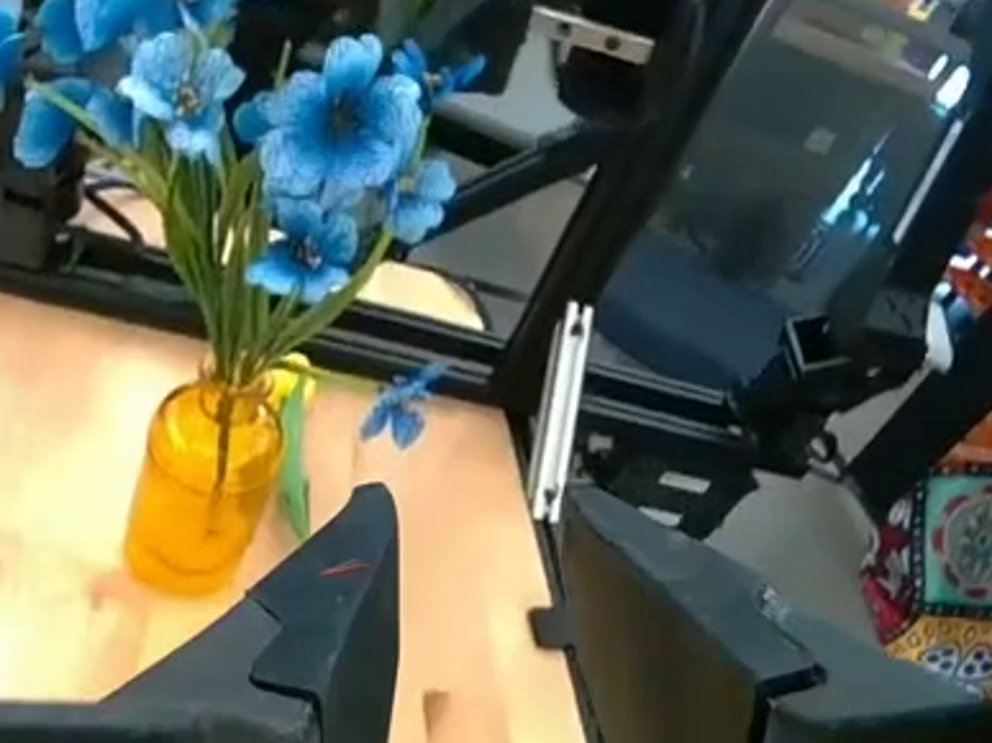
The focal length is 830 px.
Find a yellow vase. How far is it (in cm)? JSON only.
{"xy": [206, 482], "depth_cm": 37.6}
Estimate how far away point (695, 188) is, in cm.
186.0
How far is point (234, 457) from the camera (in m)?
0.374
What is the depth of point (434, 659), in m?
0.439
